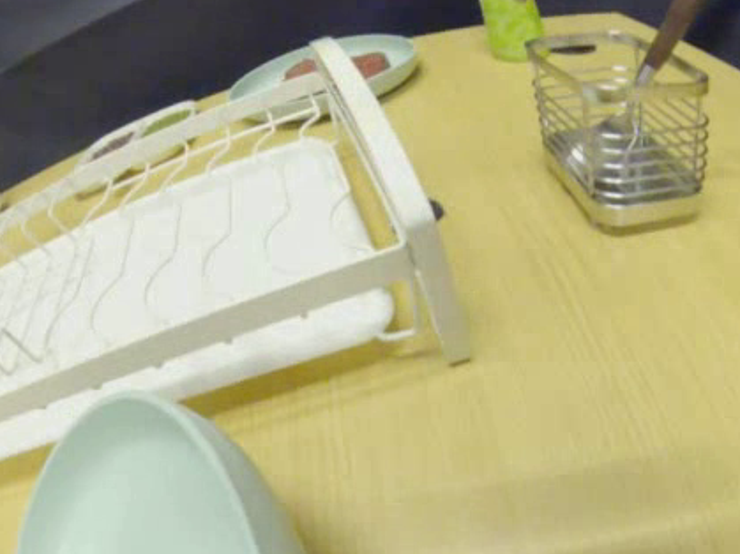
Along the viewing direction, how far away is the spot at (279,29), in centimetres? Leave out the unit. 72.7
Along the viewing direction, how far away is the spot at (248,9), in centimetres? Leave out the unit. 69.7
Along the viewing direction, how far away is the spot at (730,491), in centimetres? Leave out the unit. 17.1
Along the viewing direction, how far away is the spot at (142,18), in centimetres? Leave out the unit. 67.2
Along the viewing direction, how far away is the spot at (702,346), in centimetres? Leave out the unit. 23.3
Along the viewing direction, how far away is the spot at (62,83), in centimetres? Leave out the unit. 70.4
